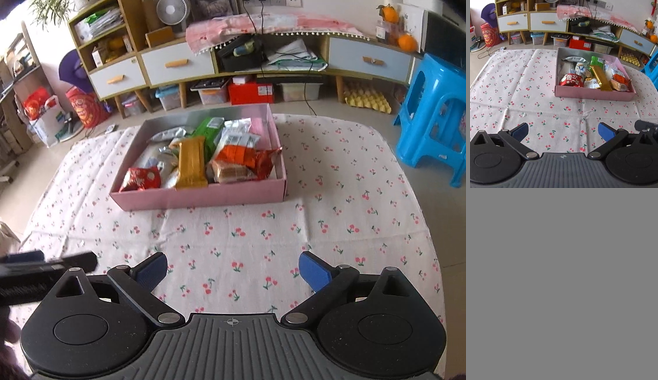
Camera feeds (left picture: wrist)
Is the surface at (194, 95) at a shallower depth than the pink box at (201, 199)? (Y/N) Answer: N.
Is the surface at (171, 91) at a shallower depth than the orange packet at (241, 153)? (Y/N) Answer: N.
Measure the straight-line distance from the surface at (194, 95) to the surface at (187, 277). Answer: Straight line: 1182 millimetres.
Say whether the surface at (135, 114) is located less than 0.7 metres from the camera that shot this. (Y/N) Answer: N.
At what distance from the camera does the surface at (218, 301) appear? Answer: Its depth is about 230 millimetres.
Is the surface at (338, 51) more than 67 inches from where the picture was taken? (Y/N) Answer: N.
